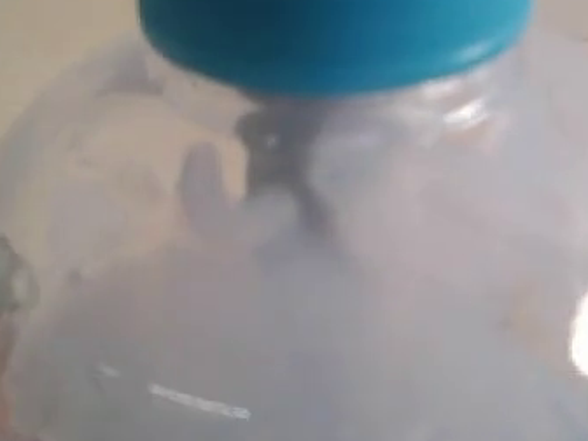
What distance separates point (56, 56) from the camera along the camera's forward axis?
48.3 centimetres

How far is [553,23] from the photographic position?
0.531m

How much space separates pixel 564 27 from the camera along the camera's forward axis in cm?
53.0

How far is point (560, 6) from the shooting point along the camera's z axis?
0.522 metres
